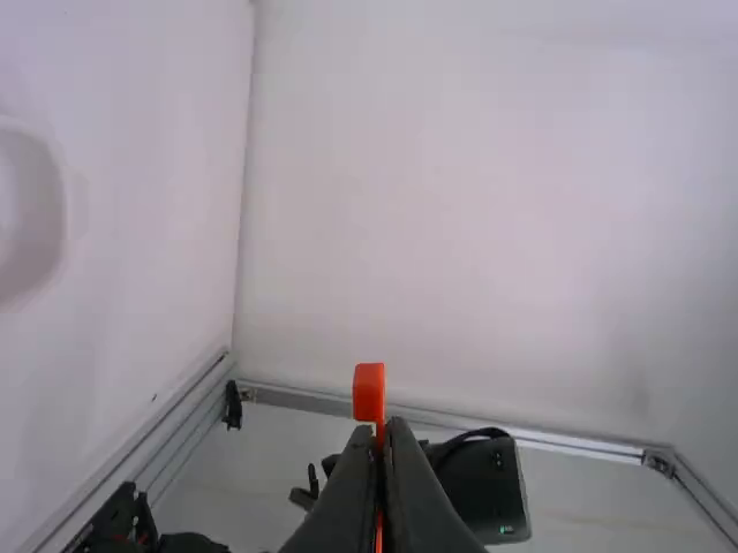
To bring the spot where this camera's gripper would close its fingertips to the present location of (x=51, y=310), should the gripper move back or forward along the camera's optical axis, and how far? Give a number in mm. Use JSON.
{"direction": "forward", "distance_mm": 347}

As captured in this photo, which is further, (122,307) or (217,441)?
(217,441)

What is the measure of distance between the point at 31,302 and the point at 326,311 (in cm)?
58.9

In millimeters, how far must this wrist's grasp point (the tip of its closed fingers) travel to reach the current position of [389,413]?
931

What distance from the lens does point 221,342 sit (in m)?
0.94

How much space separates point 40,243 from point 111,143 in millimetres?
165

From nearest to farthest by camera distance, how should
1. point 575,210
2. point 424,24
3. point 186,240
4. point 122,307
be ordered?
point 122,307 → point 186,240 → point 424,24 → point 575,210

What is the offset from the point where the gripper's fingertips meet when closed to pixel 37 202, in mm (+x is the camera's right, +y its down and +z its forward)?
(-285, -100, 277)

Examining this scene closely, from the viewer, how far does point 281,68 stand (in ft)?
2.83

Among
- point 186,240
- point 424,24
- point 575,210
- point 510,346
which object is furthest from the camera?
point 510,346

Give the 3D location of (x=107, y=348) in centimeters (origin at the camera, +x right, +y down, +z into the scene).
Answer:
(-33.0, 8.2, 54.4)

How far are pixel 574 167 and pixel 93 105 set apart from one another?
78.8cm

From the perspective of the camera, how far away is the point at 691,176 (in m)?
0.86

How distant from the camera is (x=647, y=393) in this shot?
965 mm

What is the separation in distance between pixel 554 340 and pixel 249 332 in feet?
2.15

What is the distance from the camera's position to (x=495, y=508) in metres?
0.25

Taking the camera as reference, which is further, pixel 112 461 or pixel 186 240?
pixel 186 240

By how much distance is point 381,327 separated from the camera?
3.161 ft

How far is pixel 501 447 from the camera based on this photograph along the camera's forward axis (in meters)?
0.26

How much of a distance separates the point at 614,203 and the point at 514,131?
242 mm

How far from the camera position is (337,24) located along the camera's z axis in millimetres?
835

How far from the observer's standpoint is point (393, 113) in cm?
86.4

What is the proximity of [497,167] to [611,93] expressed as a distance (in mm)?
245

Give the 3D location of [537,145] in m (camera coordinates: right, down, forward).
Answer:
(0.306, -0.260, 0.862)

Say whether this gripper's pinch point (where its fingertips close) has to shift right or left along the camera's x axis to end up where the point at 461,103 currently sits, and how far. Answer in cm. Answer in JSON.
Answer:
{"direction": "right", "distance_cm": 15.7}

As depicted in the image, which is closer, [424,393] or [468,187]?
[468,187]

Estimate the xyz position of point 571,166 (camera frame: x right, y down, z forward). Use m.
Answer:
(0.372, -0.222, 0.867)
